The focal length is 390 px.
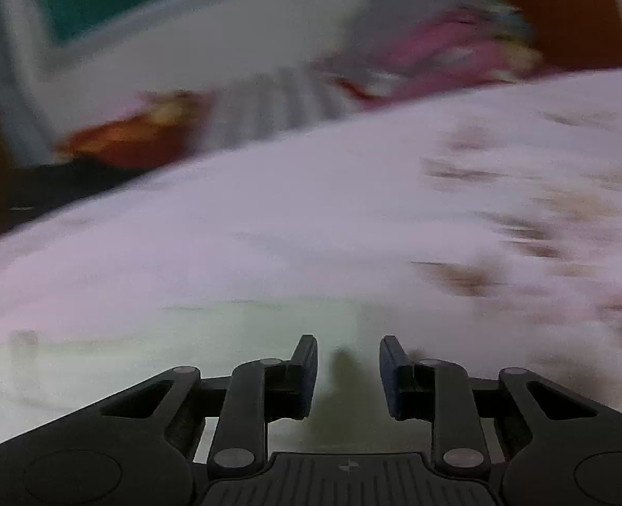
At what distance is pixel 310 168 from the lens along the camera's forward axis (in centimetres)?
32.3

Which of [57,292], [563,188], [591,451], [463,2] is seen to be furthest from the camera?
[463,2]

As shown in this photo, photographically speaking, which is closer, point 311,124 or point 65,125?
point 311,124

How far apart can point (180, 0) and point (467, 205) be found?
1729 millimetres

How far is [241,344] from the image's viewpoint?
0.668 feet

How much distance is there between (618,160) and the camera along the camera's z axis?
0.795ft

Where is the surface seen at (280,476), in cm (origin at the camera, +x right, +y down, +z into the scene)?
(-0.6, 3.5, 5.3)

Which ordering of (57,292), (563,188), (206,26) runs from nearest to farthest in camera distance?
(563,188), (57,292), (206,26)

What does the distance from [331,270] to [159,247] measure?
0.15 metres

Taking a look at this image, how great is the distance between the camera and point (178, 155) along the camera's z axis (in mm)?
1068

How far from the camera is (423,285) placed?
213mm

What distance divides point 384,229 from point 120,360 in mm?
191

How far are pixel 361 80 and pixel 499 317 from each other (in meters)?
1.15

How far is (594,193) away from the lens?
8.85 inches

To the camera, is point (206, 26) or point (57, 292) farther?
point (206, 26)

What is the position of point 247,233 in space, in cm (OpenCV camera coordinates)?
(-4.7, -1.4, 27.9)

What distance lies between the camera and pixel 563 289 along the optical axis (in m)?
0.18

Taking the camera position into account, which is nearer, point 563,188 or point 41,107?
point 563,188

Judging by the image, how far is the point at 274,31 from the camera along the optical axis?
153.1cm

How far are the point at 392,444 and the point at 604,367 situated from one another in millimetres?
113

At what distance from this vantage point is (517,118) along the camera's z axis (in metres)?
0.32

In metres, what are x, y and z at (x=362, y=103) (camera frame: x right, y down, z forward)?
(0.147, -0.441, 1.077)

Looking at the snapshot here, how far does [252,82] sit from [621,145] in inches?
59.28
